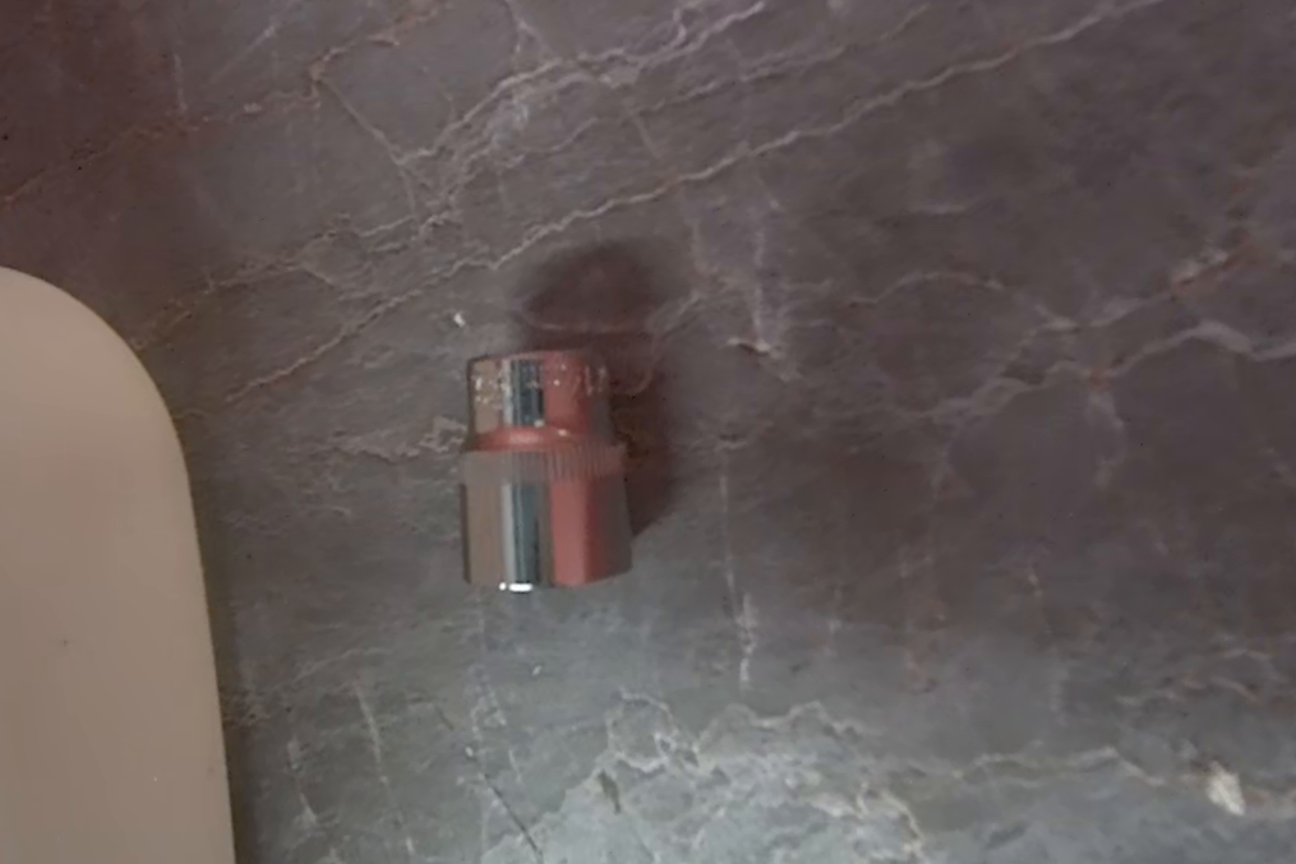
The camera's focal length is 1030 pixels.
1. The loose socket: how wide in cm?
2.3 centimetres
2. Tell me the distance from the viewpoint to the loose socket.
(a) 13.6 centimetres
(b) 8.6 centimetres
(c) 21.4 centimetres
a
